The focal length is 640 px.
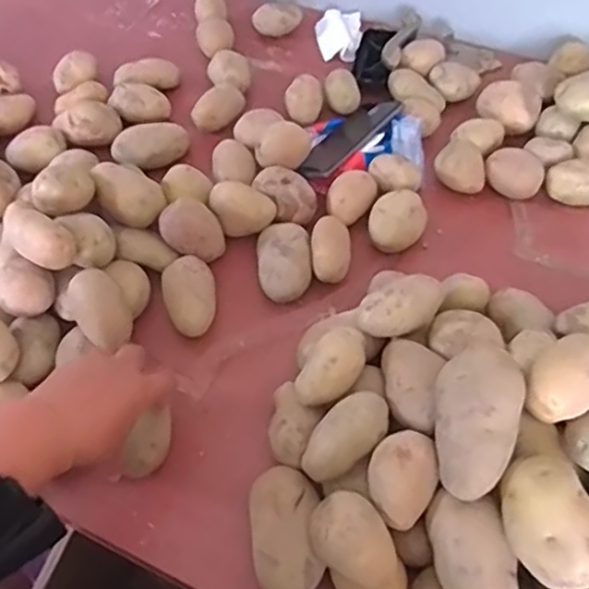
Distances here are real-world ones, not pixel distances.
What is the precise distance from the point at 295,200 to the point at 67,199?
0.232 m

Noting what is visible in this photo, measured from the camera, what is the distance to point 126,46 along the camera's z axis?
2.927 feet

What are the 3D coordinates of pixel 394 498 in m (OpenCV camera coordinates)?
(0.072, 0.148, 0.469)

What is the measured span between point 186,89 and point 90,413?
55.0 cm

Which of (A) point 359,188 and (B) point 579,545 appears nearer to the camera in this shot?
(B) point 579,545

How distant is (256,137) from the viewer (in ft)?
2.384

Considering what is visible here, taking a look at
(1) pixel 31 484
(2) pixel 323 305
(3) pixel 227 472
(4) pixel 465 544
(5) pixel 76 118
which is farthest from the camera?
(5) pixel 76 118

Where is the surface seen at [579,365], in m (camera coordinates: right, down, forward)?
(0.203, 0.050, 0.465)

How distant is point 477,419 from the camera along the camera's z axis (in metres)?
0.448

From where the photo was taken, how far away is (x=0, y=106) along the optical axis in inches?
30.82

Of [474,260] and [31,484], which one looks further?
[474,260]

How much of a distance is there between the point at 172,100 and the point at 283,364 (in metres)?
0.423

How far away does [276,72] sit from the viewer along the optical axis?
86.2cm

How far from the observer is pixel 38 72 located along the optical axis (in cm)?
83.1

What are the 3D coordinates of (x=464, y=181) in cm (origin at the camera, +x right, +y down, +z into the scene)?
(18.7, -12.5, 70.6)

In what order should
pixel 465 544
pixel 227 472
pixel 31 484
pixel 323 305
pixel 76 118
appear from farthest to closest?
pixel 76 118 > pixel 323 305 > pixel 227 472 > pixel 465 544 > pixel 31 484

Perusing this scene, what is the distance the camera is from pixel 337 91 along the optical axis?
78.2cm

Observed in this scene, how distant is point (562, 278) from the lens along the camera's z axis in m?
0.663

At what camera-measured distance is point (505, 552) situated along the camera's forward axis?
0.453 m

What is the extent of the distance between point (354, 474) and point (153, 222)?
1.061 feet

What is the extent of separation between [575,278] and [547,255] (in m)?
0.038

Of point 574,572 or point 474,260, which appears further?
point 474,260

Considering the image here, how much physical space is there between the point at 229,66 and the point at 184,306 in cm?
36.7
